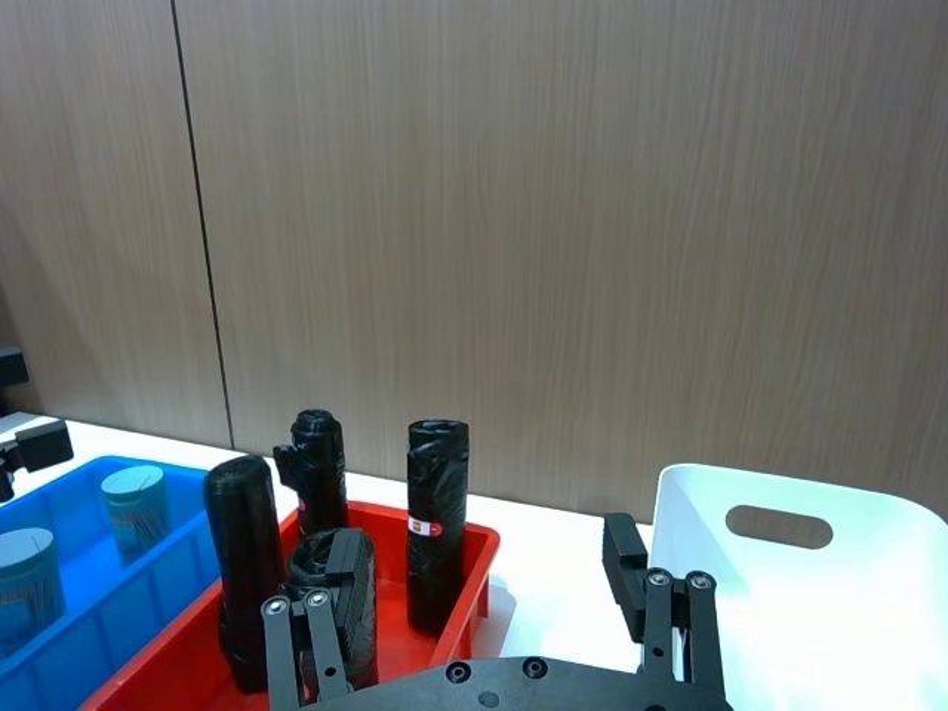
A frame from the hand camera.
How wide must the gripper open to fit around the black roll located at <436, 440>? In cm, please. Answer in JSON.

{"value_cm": 4.0}

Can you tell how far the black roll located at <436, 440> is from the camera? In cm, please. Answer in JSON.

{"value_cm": 41.8}

